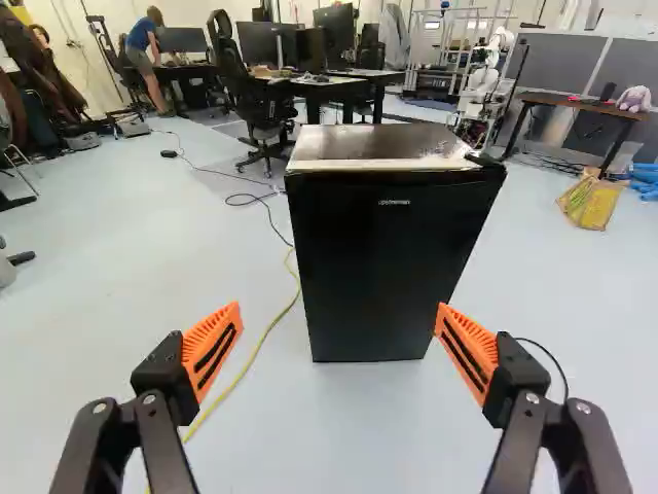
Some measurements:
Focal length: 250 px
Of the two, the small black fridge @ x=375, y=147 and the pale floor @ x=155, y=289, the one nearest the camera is the small black fridge.
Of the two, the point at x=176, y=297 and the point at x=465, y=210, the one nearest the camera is the point at x=465, y=210.
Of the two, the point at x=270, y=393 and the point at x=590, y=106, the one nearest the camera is the point at x=270, y=393.
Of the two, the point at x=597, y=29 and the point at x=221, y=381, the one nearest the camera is the point at x=221, y=381.
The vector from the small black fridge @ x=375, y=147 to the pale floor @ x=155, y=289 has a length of 136 cm.
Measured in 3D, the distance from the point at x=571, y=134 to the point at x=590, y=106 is 55 cm.
